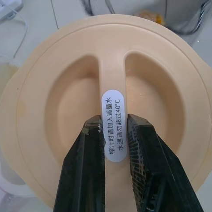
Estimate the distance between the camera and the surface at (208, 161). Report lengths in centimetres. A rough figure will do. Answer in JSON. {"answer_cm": 10}
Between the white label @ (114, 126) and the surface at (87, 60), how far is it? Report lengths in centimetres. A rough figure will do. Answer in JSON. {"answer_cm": 5}
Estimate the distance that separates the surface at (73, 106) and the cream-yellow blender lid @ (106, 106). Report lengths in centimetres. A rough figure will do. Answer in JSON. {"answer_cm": 3}
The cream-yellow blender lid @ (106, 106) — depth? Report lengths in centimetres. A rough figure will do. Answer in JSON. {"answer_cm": 10}
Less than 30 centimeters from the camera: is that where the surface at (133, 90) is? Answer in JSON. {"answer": true}
